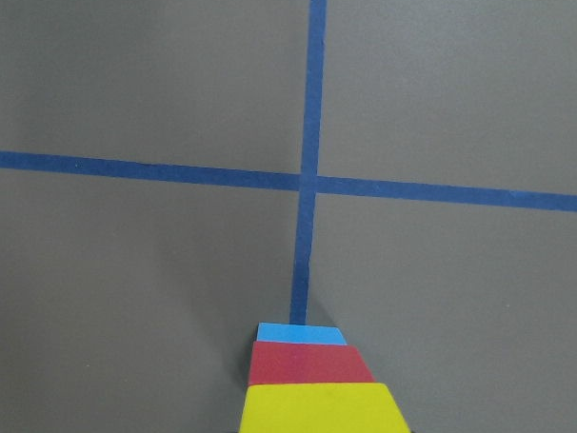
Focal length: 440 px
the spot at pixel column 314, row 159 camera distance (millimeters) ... 264
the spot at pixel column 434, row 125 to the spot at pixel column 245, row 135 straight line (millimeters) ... 113
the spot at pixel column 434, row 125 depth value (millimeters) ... 264
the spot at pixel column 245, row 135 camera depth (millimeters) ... 262
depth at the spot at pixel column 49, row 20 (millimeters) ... 257
